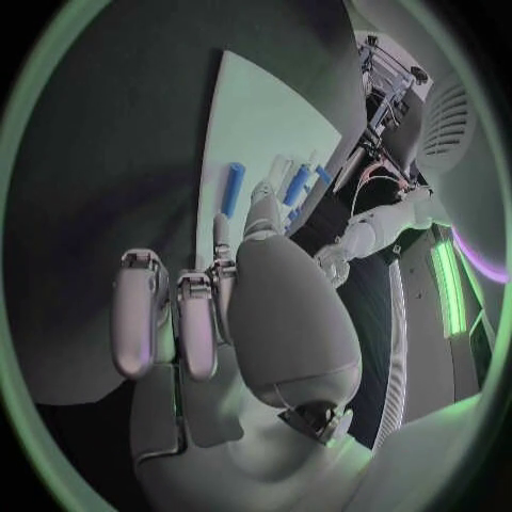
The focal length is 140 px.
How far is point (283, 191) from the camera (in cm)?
22.4
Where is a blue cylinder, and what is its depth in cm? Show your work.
Position in the image: (299, 180)
Edges: (285, 205), (307, 166)
Apparent size = sqrt((307 - 285)^2 + (205 - 166)^2) = 45 px
Actual size ≈ 6.6 cm
Depth = focal length * actual size / apparent size = 140 * 6.6 / 45 = 20.5 cm
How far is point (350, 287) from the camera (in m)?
1.26
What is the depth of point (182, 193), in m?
0.11
